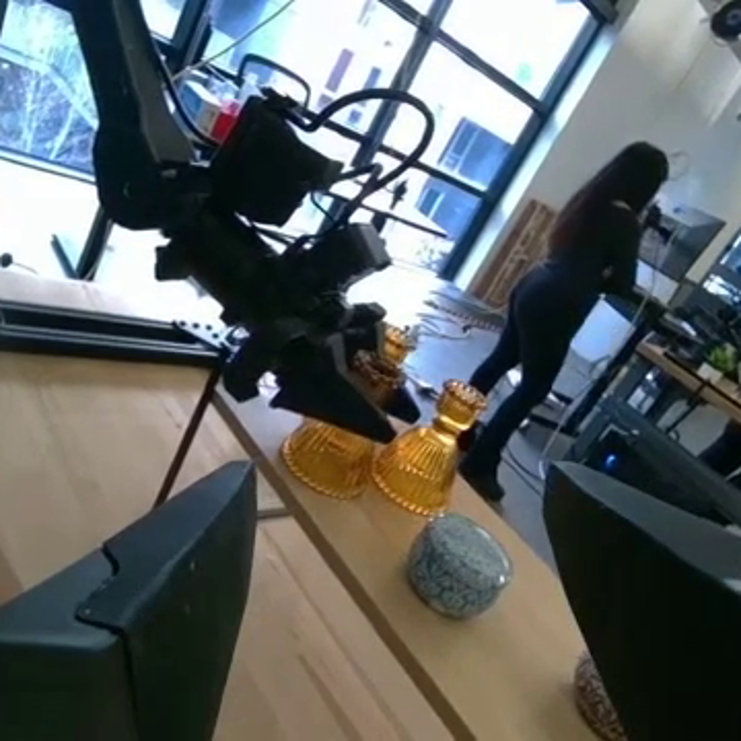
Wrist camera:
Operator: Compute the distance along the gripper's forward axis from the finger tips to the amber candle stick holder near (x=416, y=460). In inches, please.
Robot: ~13.9 inches.
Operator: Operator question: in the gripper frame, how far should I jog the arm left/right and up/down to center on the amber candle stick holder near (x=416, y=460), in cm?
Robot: Right 3.9 centimeters, down 18.2 centimeters.
